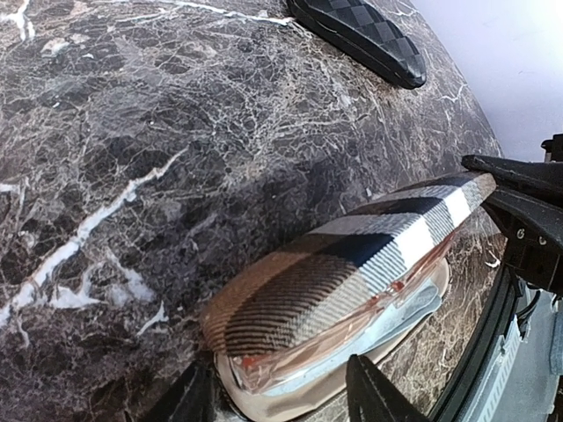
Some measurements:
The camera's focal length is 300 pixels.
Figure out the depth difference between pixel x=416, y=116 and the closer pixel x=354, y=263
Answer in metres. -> 0.202 meters.
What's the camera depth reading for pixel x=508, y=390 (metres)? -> 0.256 meters.
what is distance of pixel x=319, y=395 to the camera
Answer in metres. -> 0.130 meters.
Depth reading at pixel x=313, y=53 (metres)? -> 0.218 meters.
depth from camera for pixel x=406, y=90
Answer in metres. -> 0.286 meters.
